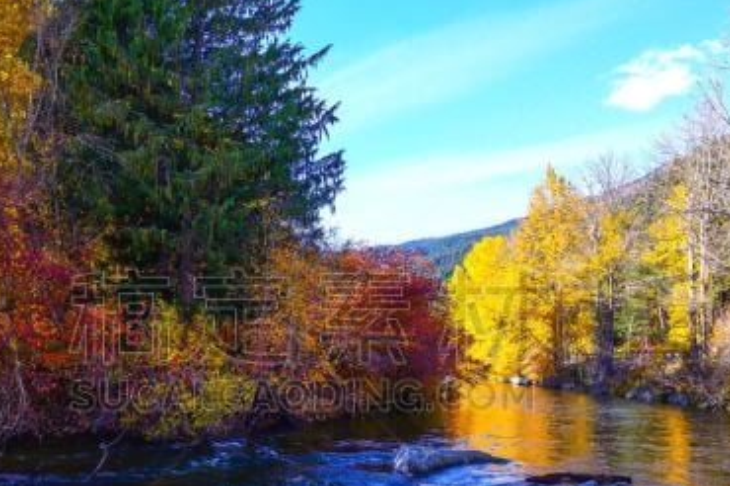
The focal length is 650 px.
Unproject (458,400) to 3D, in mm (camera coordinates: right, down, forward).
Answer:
(4878, 8552, 34679)

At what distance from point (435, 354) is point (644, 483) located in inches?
686

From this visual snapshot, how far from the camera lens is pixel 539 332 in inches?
1897

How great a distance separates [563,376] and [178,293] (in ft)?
109

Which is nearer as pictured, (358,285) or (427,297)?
(358,285)

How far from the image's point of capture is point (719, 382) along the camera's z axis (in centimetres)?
2961

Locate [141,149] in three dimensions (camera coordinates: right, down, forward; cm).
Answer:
(-657, -260, 1904)

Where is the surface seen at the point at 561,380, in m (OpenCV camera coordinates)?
(13.30, 9.73, 45.59)

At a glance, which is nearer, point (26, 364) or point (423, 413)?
point (26, 364)

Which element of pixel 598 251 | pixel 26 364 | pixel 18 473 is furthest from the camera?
pixel 598 251

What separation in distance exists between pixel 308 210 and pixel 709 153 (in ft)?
61.2

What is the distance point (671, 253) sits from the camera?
42528 mm

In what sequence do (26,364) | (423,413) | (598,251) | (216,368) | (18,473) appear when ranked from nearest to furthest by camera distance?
(18,473) → (26,364) → (216,368) → (423,413) → (598,251)

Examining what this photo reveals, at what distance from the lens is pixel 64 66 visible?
19514 mm

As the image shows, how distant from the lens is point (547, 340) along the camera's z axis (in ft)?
157

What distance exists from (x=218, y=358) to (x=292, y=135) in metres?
10.2

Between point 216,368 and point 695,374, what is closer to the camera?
point 216,368

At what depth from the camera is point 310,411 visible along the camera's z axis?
21972mm

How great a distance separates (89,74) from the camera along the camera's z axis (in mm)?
20267

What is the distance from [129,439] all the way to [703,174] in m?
29.9

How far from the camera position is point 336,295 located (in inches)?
912

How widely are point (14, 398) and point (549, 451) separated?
46.0 ft

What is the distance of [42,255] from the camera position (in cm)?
1556
